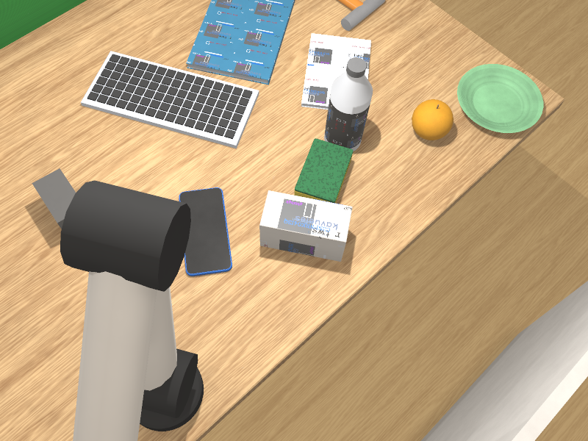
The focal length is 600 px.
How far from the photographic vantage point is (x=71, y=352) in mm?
914

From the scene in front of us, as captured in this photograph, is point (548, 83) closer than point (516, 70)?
No

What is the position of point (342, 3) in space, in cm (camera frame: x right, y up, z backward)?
(10.1, 44.8, -124.7)

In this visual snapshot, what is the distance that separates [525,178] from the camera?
2142mm

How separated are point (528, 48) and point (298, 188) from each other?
70.85 inches

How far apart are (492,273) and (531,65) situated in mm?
926

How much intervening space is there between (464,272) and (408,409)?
48.8 cm

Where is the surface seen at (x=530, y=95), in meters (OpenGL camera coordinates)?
(0.450, 0.237, -1.152)

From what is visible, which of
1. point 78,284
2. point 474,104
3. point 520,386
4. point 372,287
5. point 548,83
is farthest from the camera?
point 548,83

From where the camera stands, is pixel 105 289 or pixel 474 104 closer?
pixel 105 289

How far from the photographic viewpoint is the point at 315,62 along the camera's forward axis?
1172 mm

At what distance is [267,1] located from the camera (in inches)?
48.68

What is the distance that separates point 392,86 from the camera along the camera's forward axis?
1.167 m

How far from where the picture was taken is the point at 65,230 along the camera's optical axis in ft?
1.754

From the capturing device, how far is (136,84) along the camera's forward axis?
1.125 meters

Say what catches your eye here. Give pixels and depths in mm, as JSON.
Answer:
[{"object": "box", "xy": [304, 226], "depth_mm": 937}, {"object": "bottle", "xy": [348, 106], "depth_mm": 970}, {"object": "sponge", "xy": [323, 171], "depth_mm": 1032}, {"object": "keyboard", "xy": [171, 98], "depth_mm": 1113}]

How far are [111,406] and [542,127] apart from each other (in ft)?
6.753

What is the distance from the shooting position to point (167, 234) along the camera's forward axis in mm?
534
